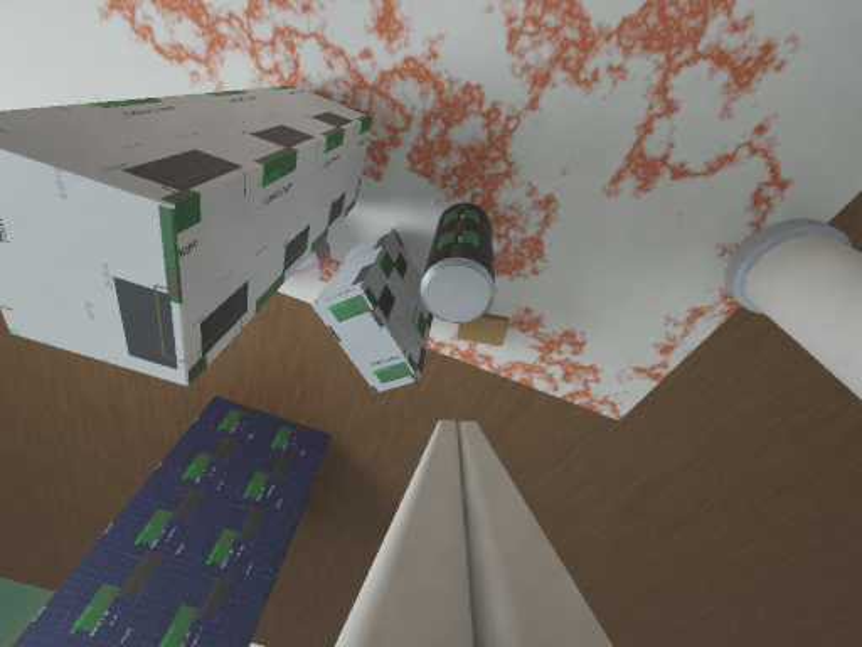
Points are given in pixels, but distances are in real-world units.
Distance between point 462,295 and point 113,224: 188mm
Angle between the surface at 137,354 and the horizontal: 0°
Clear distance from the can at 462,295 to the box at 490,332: 68mm
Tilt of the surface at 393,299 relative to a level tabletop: 90°
